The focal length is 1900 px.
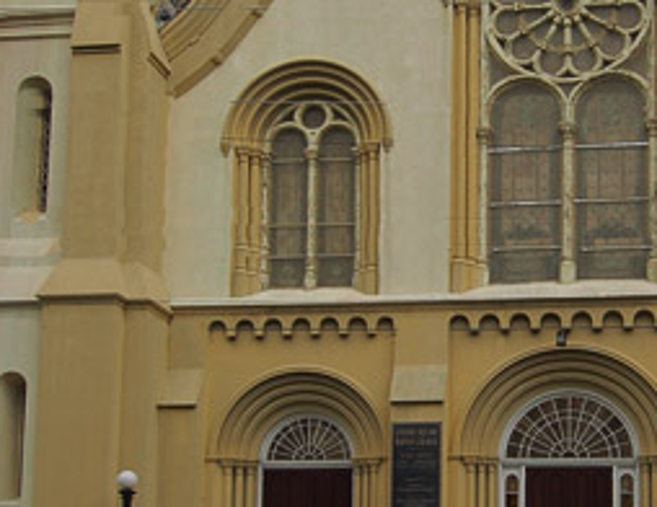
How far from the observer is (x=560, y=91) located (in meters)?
31.4

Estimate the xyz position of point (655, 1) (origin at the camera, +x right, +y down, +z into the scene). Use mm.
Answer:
(5442, -4189, 31266)

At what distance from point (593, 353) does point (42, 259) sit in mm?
9084

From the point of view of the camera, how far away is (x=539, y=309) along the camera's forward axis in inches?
1196

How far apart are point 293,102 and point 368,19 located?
191 cm

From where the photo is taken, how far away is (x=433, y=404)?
99.3ft

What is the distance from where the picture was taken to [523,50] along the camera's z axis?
3182 cm

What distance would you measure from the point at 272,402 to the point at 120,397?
2625mm

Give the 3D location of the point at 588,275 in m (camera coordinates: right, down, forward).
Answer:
(4.23, 0.36, 30.87)

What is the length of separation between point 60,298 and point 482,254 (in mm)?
6805

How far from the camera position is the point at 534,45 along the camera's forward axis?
31.8m

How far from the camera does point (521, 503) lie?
30.6 m

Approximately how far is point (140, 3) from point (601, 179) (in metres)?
8.27

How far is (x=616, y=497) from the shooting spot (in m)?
30.3

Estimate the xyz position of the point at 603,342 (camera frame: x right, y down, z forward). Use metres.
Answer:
(4.37, 1.42, 30.15)

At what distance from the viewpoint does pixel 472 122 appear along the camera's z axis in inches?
1240

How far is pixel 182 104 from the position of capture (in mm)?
32760

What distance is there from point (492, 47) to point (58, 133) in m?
7.39
